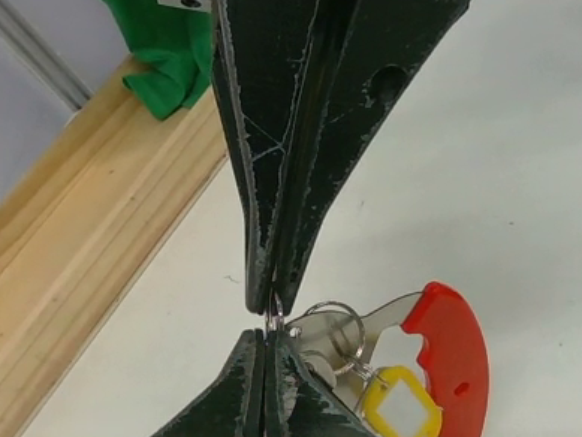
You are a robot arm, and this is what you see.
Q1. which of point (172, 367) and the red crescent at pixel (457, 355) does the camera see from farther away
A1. Point (172, 367)

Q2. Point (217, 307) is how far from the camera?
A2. 42.2 centimetres

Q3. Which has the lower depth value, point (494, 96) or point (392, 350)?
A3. Point (392, 350)

